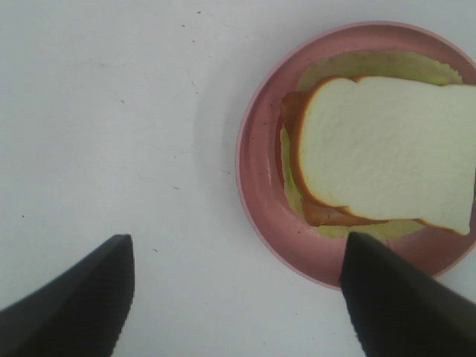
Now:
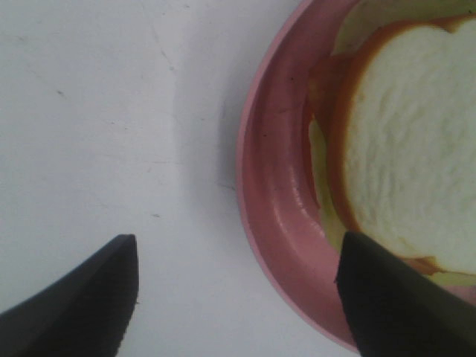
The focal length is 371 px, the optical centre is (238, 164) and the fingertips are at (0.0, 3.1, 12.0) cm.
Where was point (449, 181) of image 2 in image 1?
[356, 161]
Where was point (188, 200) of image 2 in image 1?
[199, 179]
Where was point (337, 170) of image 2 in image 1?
[295, 153]
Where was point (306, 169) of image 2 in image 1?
[277, 161]
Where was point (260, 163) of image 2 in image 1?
[249, 156]
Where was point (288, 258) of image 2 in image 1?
[263, 219]
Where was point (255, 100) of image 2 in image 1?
[249, 114]
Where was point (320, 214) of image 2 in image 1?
[285, 186]
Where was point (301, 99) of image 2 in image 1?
[276, 117]
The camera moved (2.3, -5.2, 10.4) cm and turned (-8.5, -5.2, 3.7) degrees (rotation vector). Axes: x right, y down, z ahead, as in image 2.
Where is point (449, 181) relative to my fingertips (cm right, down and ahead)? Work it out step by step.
Same point in image 1: (356, 161)
Lens distortion: small
Without the rotation = (356, 161) rotated by (8.5, 5.2, -3.7) degrees = (394, 95)
Parallax in y = 95 - 181 = -86 px
Pixels from centre = 95 - 164 = -69 px
Depth = (focal length * move down - pixels from centre * move ahead) / parallax = (371 * (-5.2) - (-69) * 10.4) / (-86) = (-1929.2 - (-717.6)) / (-86) = -1211.6 / (-86) = 14.1 cm
Right of the camera = (x - centre x) * depth / focal length = (449 - 238) * 14.1 / 371 = 8.0 cm
Down from the camera = (y - centre y) * depth / focal length = (181 - 164) * 14.1 / 371 = 0.6 cm
From the fingertips = (right, down, depth) - fingertips = (8.0, 0.6, 14.1) - (0.0, 3.1, 12.0) = (8.0, -2.5, 2.1) cm
Is that point where the fingertips would close? no
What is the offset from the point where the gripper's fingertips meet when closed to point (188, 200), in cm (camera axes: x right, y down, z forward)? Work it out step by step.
Same point in image 1: (199, 179)
Lens distortion: small
Without the rotation = (199, 179) rotated by (8.5, 5.2, -3.7) degrees = (232, 125)
Parallax in y = 125 - 200 = -75 px
Pixels from centre = 125 - 164 = -39 px
Depth = (focal length * move down - pixels from centre * move ahead) / parallax = (371 * (-5.2) - (-39) * 10.4) / (-75) = (-1929.2 - (-405.6)) / (-75) = -1523.6 / (-75) = 20.3 cm
Right of the camera = (x - centre x) * depth / focal length = (188 - 238) * 20.3 / 371 = -2.7 cm
Down from the camera = (y - centre y) * depth / focal length = (200 - 164) * 20.3 / 371 = 2.0 cm
From the fingertips = (right, down, depth) - fingertips = (-2.7, 2.0, 20.3) - (0.0, 3.1, 12.0) = (-2.7, -1.1, 8.3) cm
Is that point where the fingertips would close? no
